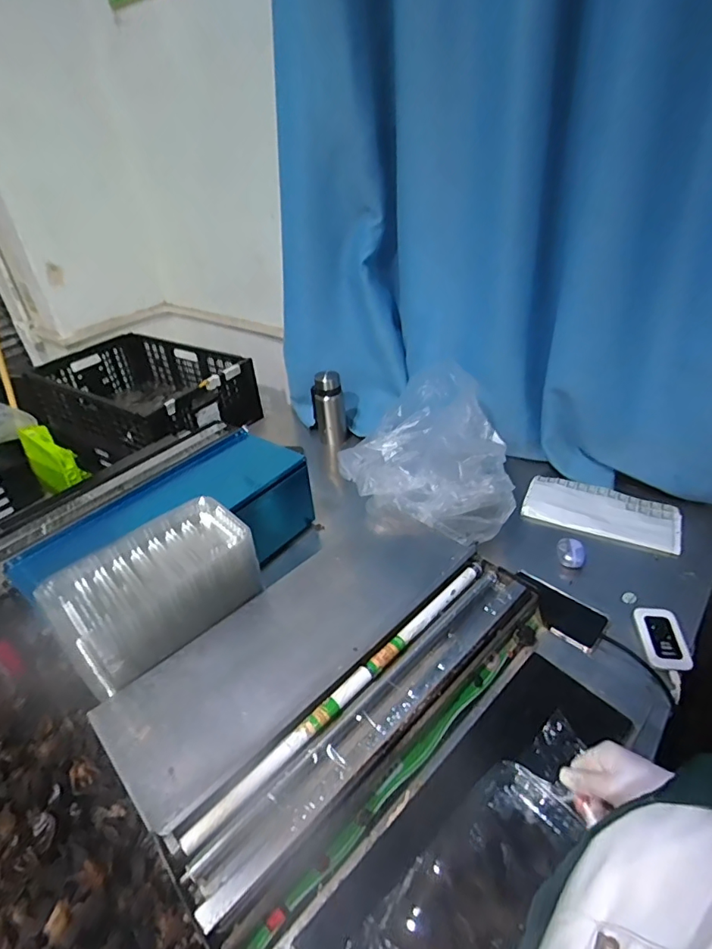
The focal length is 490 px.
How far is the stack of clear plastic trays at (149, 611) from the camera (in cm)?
64.1
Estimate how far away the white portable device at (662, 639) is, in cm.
74.7
